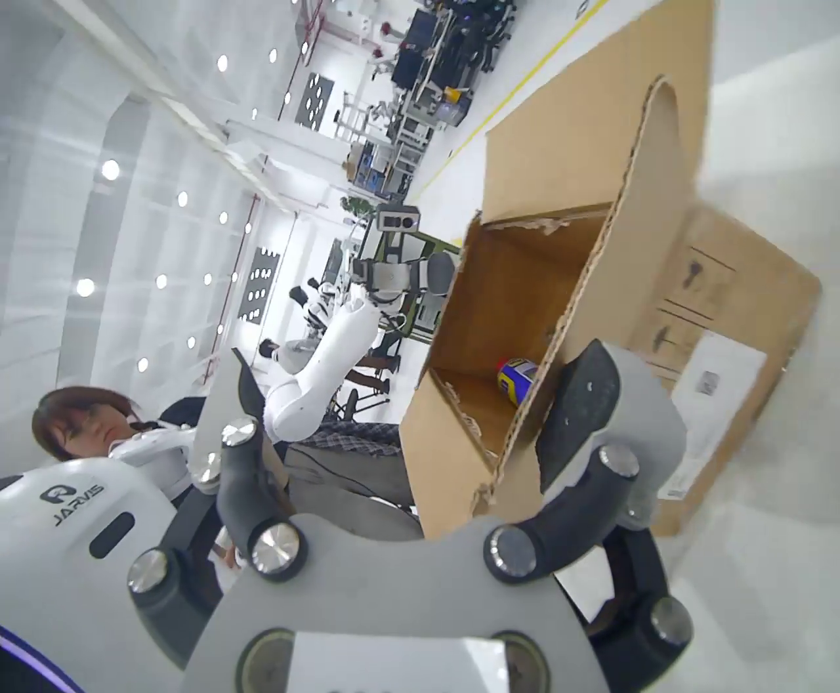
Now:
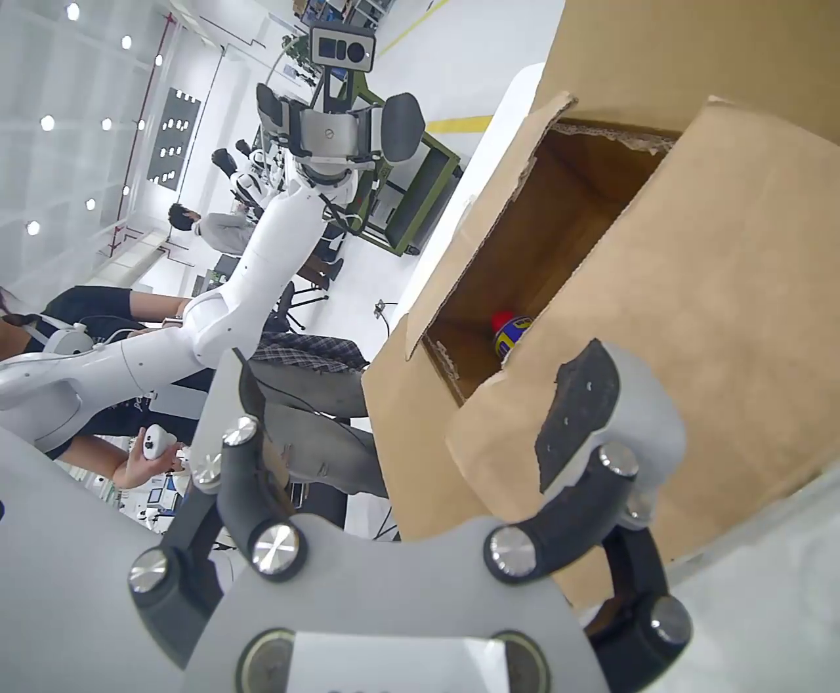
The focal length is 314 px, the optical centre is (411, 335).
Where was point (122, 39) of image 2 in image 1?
[220, 215]
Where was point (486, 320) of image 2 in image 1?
[493, 369]
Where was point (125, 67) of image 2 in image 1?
[222, 236]
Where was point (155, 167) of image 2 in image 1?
[244, 307]
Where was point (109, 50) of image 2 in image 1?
[210, 224]
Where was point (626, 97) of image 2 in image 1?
[517, 201]
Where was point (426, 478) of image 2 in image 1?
[440, 478]
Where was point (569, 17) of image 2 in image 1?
[488, 165]
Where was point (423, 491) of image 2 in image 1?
[438, 489]
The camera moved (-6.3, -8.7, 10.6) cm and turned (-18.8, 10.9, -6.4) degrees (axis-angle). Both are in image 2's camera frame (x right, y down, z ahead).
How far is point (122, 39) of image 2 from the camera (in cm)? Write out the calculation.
Match in image 1: (220, 215)
Lens distortion: too large to triangulate
Depth ≈ 391.2 cm
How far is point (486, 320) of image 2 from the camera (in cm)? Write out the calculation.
Match in image 1: (493, 369)
Lens distortion: small
Without the rotation = (493, 369) rotated by (18.8, -10.9, 6.4) degrees = (433, 271)
Disparity in x = 433 - 486 = -53 px
Pixels from centre = 433 - 411 = 22 px
Depth = (focal length * move right - pixels from centre * move ahead) / disparity = (314 * (-6.3) - 22 * 10.6) / (-53) = (-1978.2 - 233.2) / (-53) = -2211.4 / (-53) = 41.7 cm
